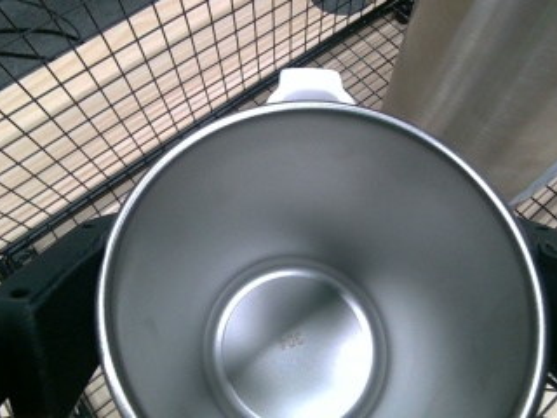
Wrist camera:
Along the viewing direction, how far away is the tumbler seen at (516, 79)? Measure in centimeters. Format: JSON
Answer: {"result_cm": 11.2}
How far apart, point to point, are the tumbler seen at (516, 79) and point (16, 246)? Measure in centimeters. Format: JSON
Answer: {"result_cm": 24.4}
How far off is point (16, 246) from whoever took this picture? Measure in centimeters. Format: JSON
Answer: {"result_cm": 20.7}
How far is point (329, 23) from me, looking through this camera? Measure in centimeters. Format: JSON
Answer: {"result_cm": 27.0}
